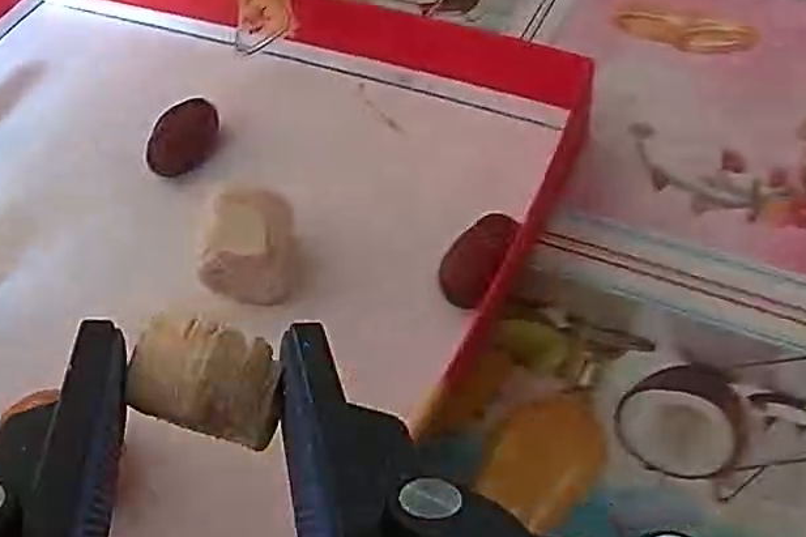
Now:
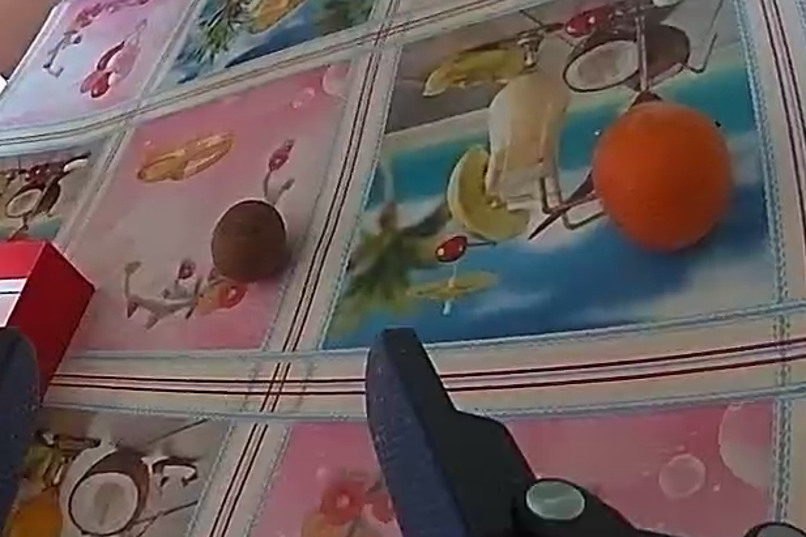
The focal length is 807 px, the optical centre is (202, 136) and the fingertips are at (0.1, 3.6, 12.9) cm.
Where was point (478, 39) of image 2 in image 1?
out of view
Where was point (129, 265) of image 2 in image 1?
[637, 127]
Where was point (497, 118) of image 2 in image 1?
out of view
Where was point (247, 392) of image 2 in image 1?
out of view
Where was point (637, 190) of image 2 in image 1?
out of view
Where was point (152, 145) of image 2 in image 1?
out of view
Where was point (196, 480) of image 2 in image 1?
out of view
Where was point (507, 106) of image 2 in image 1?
out of view
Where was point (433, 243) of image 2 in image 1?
out of view
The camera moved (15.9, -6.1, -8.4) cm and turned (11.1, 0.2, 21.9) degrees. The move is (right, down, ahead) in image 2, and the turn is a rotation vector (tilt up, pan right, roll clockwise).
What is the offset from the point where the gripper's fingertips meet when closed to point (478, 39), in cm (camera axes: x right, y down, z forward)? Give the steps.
In image 1: out of view, so can't triangulate
Estimated depth ≈ 26.4 cm
Right of the camera ≈ 9.5 cm
Down from the camera ≈ -3.3 cm
From the fingertips = (right, down, depth) - fingertips = (9.5, -3.3, 26.4) - (0.1, 3.6, 12.9) = (9.4, -6.9, 13.5) cm
Is that point where the fingertips would close? no
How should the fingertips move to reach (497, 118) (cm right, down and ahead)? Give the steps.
In image 1: out of view, so can't triangulate
Estimated depth ≈ 23.4 cm
Right of the camera ≈ 9.0 cm
Down from the camera ≈ -0.5 cm
From the fingertips = (right, down, depth) - fingertips = (9.0, -0.5, 23.4) - (0.1, 3.6, 12.9) = (8.9, -4.1, 10.5) cm
Is that point where the fingertips would close? no
